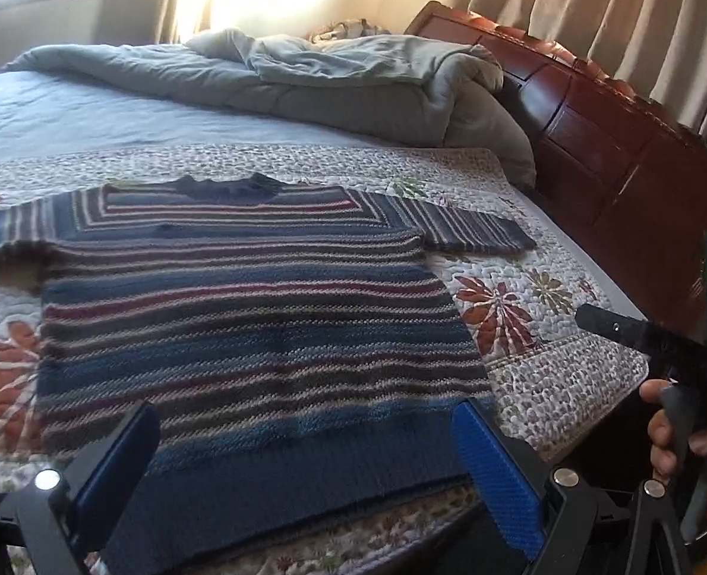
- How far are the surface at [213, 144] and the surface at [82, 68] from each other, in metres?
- 0.753 m
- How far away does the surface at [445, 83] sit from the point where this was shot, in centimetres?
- 96.1 cm
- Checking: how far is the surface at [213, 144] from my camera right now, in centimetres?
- 71.2 cm
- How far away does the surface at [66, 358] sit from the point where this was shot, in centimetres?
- 25.7 cm
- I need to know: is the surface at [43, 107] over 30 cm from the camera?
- yes
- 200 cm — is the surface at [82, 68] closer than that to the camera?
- yes
